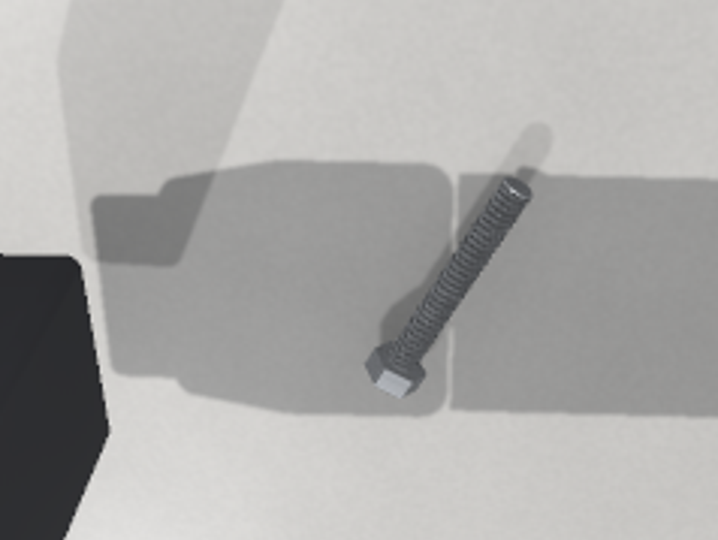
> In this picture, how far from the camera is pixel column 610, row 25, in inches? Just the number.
3.5
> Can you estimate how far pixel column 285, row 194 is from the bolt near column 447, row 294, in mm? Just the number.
16
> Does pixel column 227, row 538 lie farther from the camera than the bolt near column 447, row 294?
Yes
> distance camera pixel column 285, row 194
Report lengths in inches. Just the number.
3.9
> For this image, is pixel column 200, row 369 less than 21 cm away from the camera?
Yes
